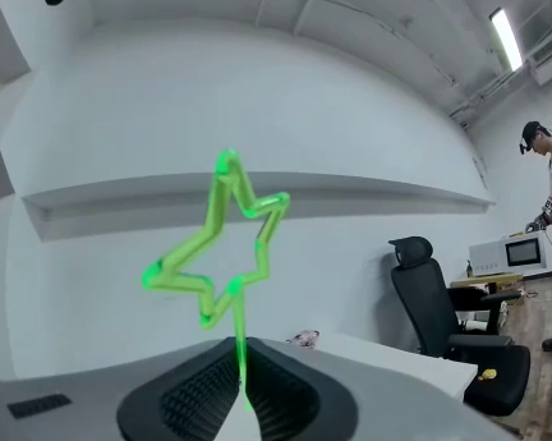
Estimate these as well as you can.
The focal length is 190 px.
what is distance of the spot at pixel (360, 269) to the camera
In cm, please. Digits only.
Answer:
103.9
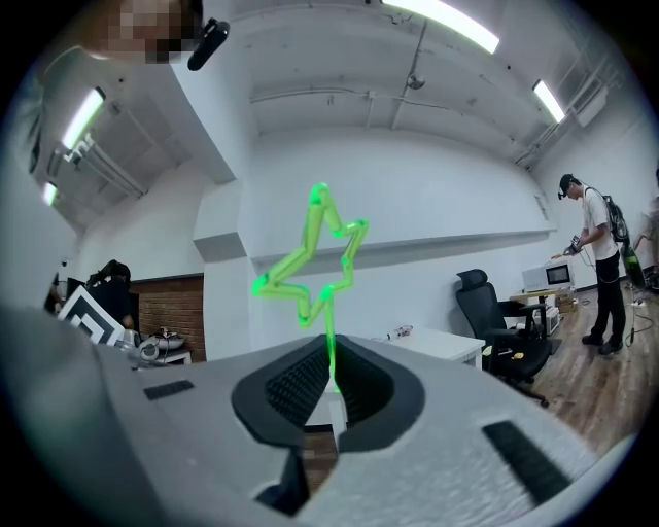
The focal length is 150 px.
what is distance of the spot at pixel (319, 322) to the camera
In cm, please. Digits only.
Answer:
116.4
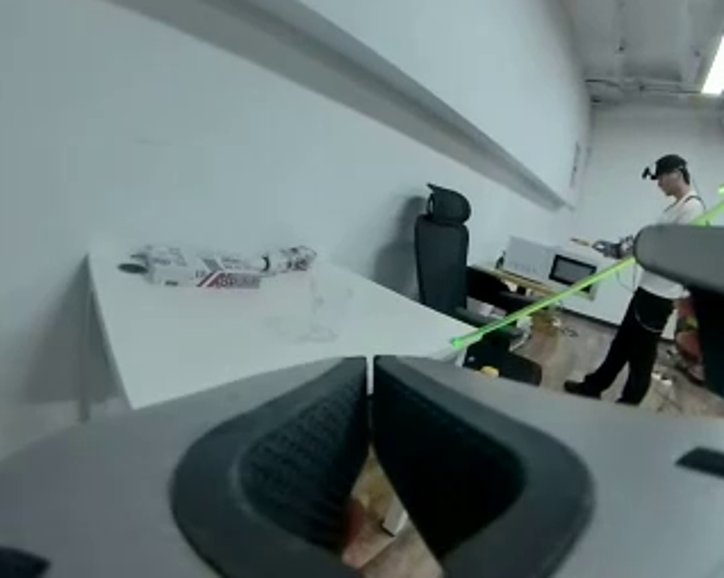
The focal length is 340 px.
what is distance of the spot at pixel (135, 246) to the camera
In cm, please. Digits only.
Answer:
78.2
